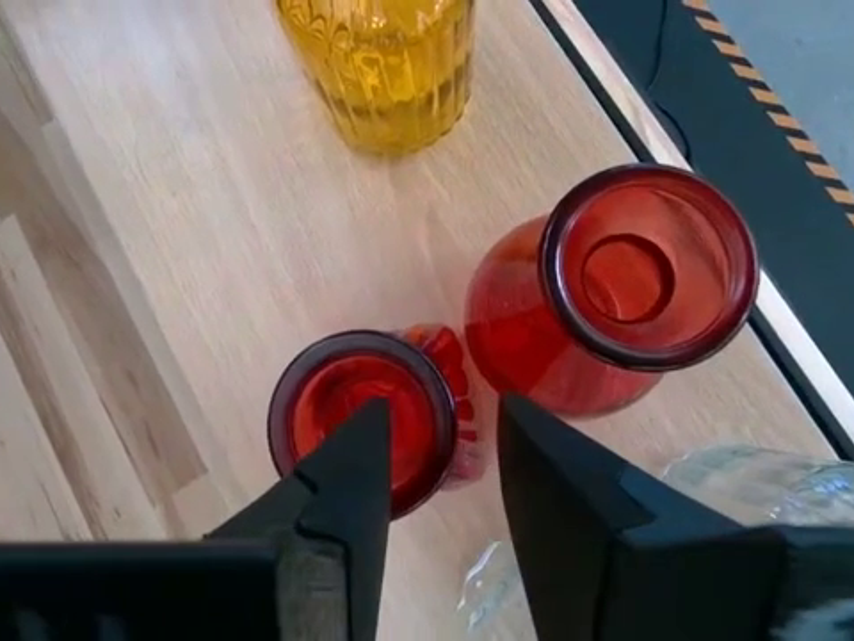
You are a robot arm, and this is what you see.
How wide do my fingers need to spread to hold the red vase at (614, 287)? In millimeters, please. Somewhere near 37mm.
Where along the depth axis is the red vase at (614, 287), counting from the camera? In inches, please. 5.0in from the camera.
